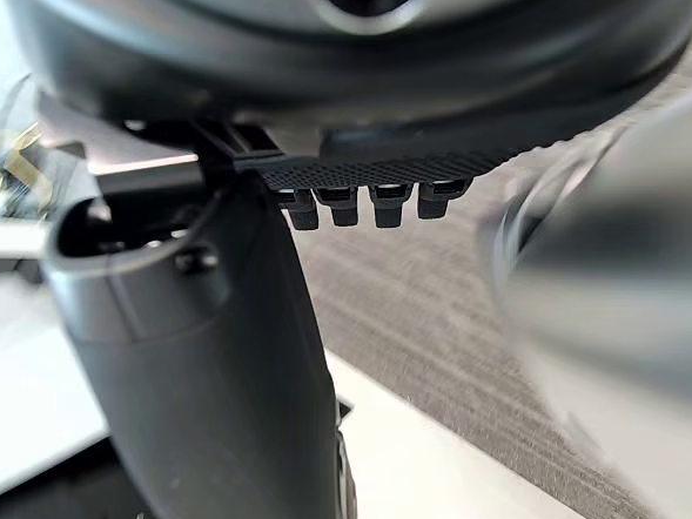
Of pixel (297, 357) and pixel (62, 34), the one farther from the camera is pixel (297, 357).
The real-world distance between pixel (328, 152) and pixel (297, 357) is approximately 4cm.
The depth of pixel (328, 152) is 6cm.
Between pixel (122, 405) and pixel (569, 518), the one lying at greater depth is pixel (569, 518).
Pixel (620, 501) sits 52cm from the camera.
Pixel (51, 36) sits 4cm from the camera.
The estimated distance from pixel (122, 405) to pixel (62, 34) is 5cm.
